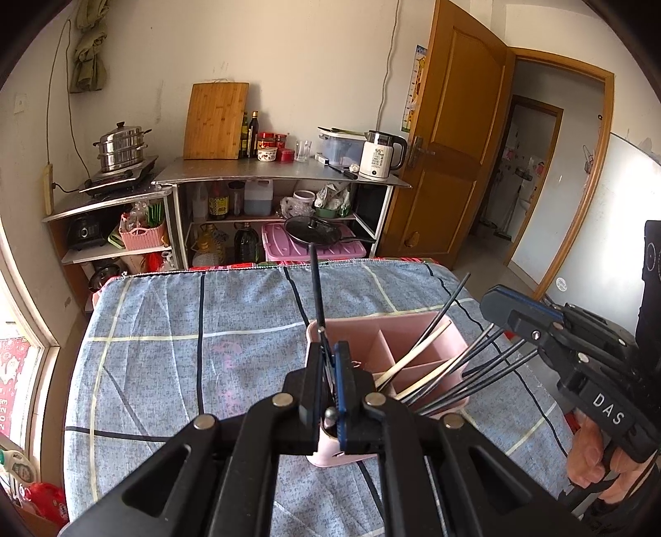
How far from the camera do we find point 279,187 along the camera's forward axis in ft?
4.556

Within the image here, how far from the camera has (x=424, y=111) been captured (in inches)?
40.64

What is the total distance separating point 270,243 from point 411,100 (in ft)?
4.266

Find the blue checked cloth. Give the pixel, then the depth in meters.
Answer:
(173,355), 0.294 meters

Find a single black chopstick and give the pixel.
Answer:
(315, 289)

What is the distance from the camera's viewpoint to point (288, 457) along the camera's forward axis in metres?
0.225

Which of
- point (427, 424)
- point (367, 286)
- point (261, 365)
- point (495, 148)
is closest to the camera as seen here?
point (427, 424)

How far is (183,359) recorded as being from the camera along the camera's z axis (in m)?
0.292

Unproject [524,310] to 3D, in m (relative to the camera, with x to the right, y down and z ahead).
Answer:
(0.106, 0.014, 0.106)

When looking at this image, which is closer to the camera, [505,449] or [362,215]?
[505,449]

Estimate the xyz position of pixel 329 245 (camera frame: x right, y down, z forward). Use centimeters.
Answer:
(1.0, -19.1, 125.6)

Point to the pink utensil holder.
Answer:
[418,331]

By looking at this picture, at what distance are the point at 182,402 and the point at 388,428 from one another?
0.278 m

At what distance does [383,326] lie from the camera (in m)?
0.232

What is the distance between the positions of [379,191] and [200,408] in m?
1.327

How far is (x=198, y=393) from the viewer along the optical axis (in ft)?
0.852

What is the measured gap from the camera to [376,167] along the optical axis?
107.8cm

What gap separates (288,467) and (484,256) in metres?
2.926

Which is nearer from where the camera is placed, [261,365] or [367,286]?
[261,365]

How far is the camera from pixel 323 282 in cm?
46.3
